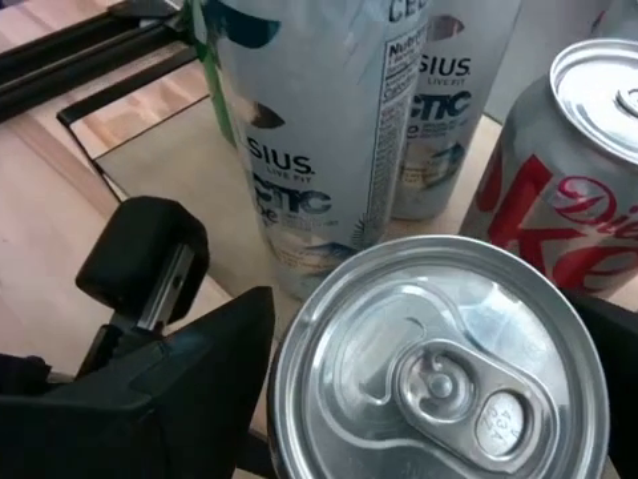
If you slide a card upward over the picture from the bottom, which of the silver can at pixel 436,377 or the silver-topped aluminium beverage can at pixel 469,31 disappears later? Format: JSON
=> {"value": "the silver-topped aluminium beverage can"}
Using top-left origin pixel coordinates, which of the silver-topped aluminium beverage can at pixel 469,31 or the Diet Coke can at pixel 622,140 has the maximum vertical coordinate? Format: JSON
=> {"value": "the Diet Coke can"}
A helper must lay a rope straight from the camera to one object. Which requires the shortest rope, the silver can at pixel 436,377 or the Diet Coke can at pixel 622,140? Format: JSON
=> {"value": "the silver can"}
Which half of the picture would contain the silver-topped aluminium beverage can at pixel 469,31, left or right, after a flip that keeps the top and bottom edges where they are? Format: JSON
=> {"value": "left"}
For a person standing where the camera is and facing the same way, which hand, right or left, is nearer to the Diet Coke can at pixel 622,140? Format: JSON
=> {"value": "right"}
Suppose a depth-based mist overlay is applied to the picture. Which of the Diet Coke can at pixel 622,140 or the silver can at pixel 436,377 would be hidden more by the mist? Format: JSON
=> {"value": "the Diet Coke can"}
